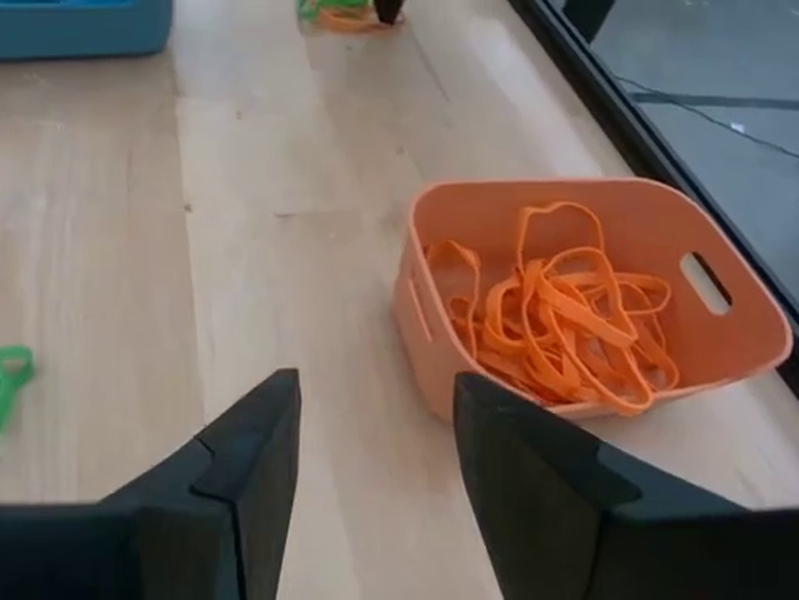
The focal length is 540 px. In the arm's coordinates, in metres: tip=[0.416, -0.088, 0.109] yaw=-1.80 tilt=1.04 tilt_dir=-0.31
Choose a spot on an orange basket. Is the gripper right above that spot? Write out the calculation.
Orange basket: at (731, 344)
Going straight down, the gripper lands at: (312, 541)
Gap right in the picture ≈ 0.181 m
Gap up in the picture ≈ 0.080 m
Picture right, in the arm's axes = (cos(yaw), sin(yaw)) = (cos(-1.80), sin(-1.80)) = (-0.227, -0.974)
Picture up, in the arm's axes = (-sin(yaw), cos(yaw)) = (0.974, -0.227)
Move = gap right × picture right + gap up × picture up = 0.181 × (-0.227, -0.974) + 0.080 × (0.974, -0.227) = (0.037, -0.194) m
Goal = tip + move = (0.416, -0.088) + (0.037, -0.194) = (0.453, -0.282) m
Length of the move = √(0.037² + (-0.194)²) = 0.197 m
Lined up (within 0.02 m)? 0.197 ≥ 0.02, so no
